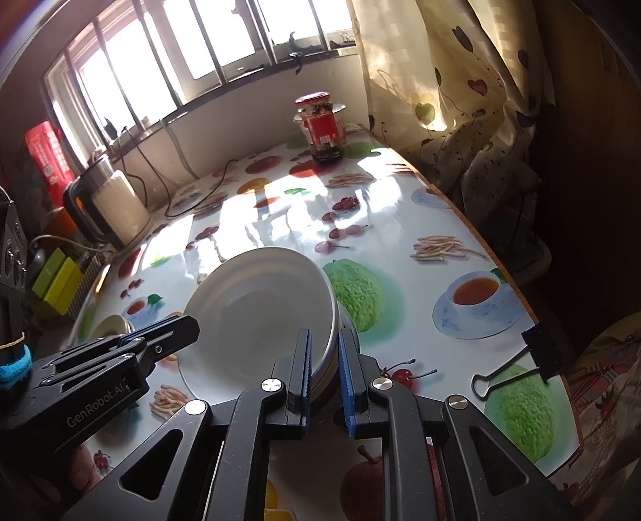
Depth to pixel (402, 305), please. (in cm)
21 centimeters

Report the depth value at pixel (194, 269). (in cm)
33 centimeters

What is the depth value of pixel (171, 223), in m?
0.48 meters

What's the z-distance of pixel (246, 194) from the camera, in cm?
44 centimeters

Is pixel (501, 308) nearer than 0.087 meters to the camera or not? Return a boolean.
false

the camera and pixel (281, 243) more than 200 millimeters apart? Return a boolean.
true

